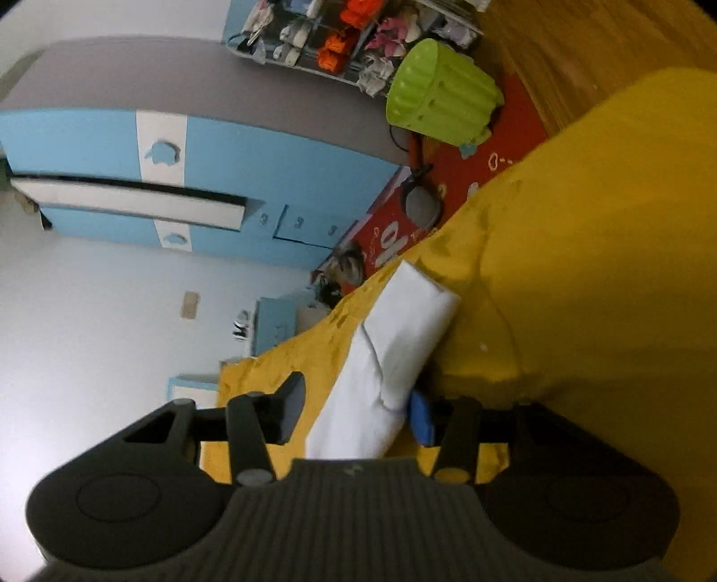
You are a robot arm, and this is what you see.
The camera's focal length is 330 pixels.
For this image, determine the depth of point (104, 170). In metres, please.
1.139 m
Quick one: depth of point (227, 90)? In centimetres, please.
107.3 cm
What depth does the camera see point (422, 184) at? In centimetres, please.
129.1 cm
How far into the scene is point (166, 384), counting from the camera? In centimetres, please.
179.7 cm
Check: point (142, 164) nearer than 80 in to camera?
yes
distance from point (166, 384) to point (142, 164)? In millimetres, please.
1306 mm
